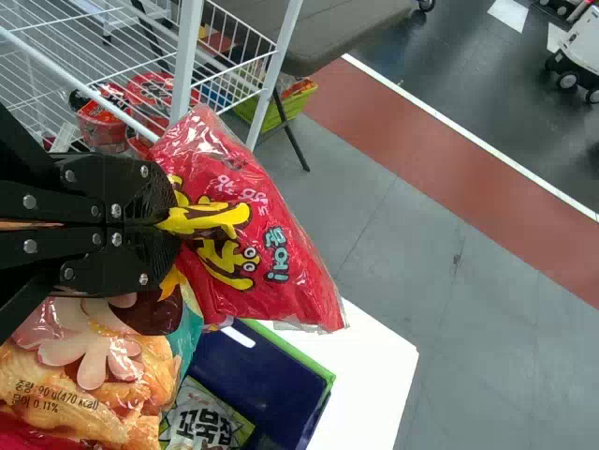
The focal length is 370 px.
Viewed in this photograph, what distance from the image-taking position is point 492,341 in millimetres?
1518

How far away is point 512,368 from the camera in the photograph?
1.466 m

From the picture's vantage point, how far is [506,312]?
5.352ft

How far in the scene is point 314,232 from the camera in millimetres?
1553

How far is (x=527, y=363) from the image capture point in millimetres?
1505

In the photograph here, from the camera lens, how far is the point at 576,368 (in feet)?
5.145

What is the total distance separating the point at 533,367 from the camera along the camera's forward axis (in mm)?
1506

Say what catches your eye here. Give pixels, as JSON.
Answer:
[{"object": "snack bag", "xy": [248, 254]}, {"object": "crate", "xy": [267, 376]}]

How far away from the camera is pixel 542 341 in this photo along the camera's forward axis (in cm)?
159.6
